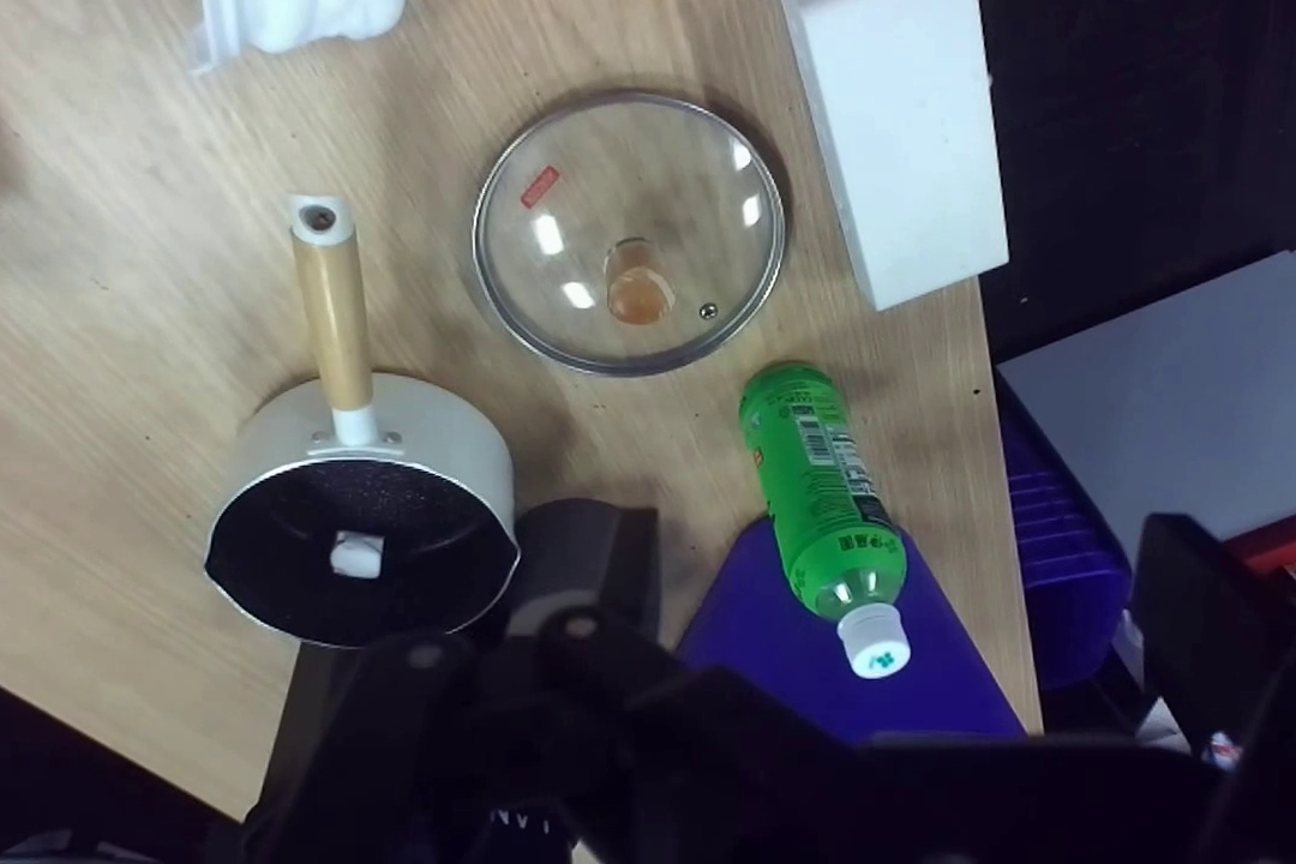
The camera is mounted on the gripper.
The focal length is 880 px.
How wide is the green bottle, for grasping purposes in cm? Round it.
approx. 6 centimetres
